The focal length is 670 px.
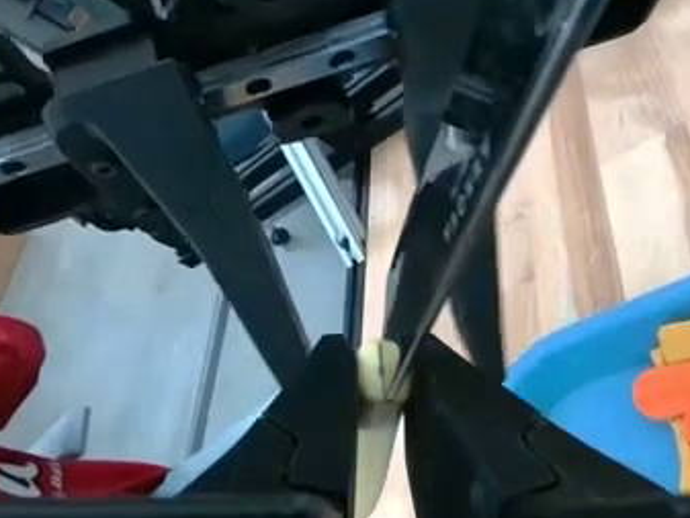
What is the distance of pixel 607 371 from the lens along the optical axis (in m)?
0.306

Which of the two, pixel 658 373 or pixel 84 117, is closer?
pixel 84 117

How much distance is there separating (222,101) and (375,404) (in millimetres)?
89

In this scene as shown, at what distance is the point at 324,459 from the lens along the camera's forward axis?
0.215 ft

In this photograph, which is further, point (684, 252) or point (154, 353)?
point (154, 353)

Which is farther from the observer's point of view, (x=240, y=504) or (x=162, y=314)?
(x=162, y=314)

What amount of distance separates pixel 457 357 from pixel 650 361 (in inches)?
9.15

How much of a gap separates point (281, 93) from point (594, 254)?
9.13 inches

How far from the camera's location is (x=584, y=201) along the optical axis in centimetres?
36.3

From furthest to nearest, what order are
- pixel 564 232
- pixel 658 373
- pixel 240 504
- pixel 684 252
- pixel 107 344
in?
1. pixel 107 344
2. pixel 564 232
3. pixel 684 252
4. pixel 658 373
5. pixel 240 504

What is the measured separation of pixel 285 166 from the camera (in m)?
0.610

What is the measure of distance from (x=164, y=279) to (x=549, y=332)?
279.4 cm

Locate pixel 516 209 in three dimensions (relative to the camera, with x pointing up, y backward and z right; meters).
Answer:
(0.029, -0.398, 0.101)

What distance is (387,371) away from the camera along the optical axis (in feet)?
0.304

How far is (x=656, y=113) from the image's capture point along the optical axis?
13.86 inches

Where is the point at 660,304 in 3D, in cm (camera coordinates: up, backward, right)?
(-1.9, -28.1, 13.0)

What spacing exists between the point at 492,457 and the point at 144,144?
0.307ft

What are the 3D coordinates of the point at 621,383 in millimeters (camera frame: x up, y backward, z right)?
(-55, -301, 122)

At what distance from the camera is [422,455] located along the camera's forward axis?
0.280 ft

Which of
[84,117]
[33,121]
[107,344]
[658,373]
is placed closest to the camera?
[84,117]

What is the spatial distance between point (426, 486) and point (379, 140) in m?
0.471

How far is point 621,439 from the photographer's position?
0.958 ft

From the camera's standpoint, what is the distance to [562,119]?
40.2cm
